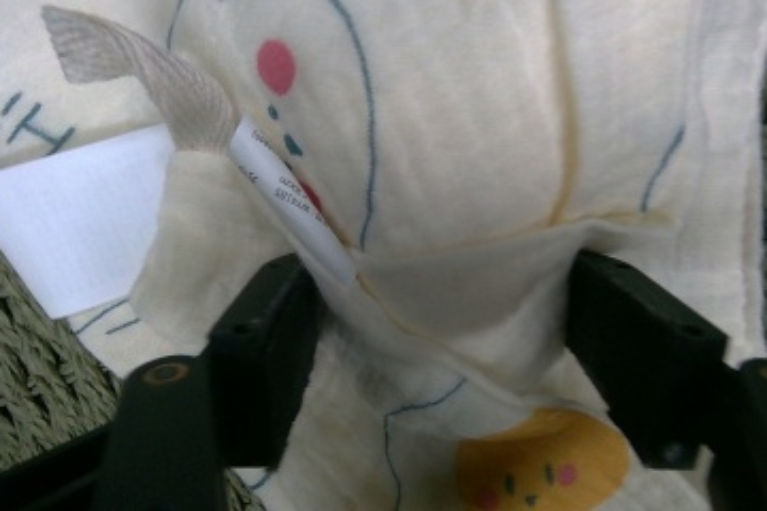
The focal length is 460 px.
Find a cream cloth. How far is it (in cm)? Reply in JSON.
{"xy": [463, 160], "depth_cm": 8.0}
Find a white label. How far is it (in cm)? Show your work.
Position in the image: (67, 224)
Endpoints: (60, 154), (103, 303)
Apparent size = sqrt((103 - 60)^2 + (303 - 154)^2) = 155 px
Actual size ≈ 3.7 cm
Distance from the camera = focal length * actual size / apparent size = 460 * 3.7 / 155 = 11.0 cm
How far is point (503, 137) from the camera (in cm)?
8.4
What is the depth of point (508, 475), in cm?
10.2
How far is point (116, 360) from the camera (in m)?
0.113
